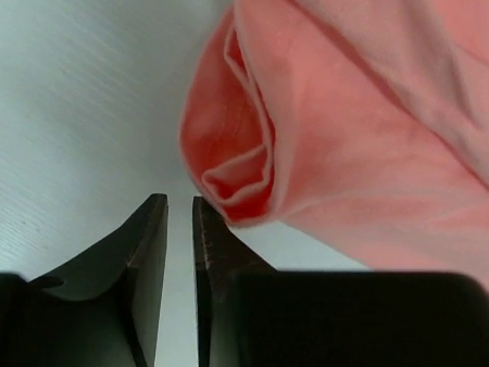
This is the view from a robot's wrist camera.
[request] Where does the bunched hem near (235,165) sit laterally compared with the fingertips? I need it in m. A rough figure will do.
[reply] 0.02 m to the right
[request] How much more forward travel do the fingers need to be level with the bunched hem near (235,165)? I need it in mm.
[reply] 7 mm
